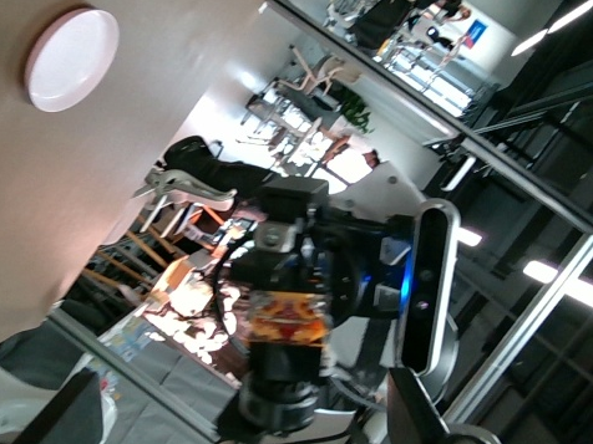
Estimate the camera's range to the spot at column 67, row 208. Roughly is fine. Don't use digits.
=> Forty-four inches
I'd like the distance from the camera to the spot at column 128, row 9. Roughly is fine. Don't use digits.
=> Thirty-two inches
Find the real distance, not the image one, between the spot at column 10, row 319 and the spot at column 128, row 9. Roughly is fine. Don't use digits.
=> Thirty-four inches
